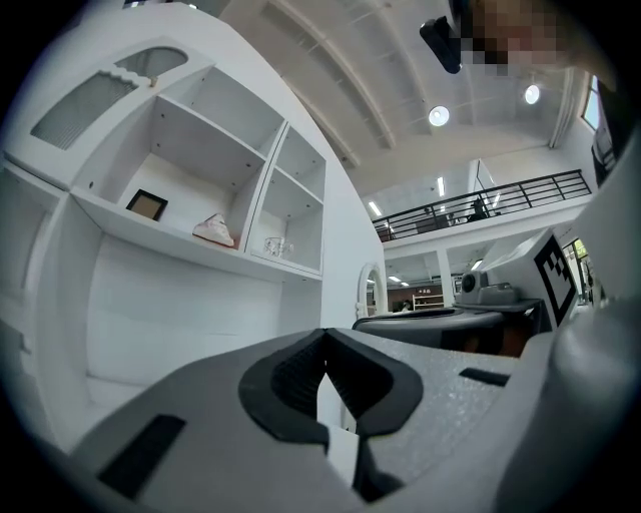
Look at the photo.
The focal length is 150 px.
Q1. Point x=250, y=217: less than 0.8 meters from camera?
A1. yes

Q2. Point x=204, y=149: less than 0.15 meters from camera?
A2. no

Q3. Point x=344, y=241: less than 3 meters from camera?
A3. yes

